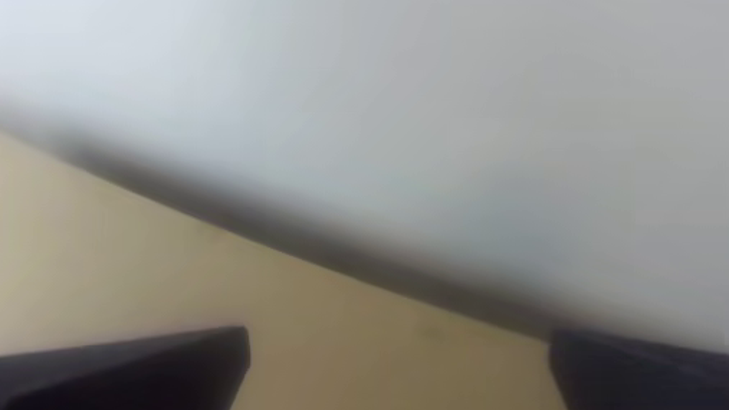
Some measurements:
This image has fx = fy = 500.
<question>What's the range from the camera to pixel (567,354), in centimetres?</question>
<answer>9.5 cm</answer>
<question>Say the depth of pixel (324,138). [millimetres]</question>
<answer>741 mm</answer>
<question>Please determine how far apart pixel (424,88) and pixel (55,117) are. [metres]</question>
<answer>0.857 m</answer>
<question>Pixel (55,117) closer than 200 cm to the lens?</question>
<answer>yep</answer>
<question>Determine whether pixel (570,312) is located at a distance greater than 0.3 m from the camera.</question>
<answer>yep</answer>
